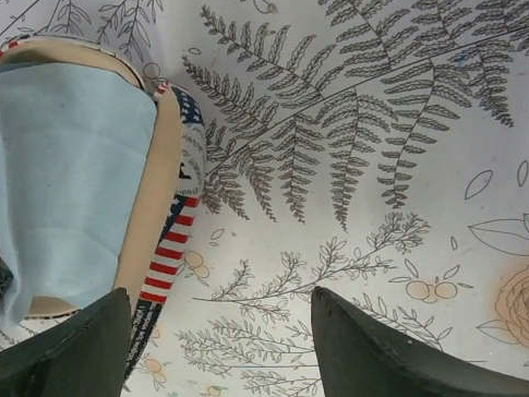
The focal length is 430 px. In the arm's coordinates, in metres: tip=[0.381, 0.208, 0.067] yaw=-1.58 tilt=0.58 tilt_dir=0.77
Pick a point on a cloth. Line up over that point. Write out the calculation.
Cloth: at (70, 148)
Spot straight below the gripper: (271, 237)
Offset right in the image ≈ -0.078 m
Offset up in the image ≈ 0.040 m
Image right, in the arm's axes = (cos(yaw), sin(yaw)) = (cos(-1.58), sin(-1.58)) = (-0.009, -1.000)
Image up, in the arm's axes = (-sin(yaw), cos(yaw)) = (1.000, -0.009)
Move = offset right × image right + offset up × image up = -0.078 × (-0.009, -1.000) + 0.040 × (1.000, -0.009) = (0.041, 0.078) m
New position = tip + move = (0.381, 0.208) + (0.041, 0.078) = (0.422, 0.286) m
Distance to move = √(0.041² + 0.078²) = 0.088 m
Lined up to begin with (within 0.02 m)? 0.088 ≥ 0.02, so no
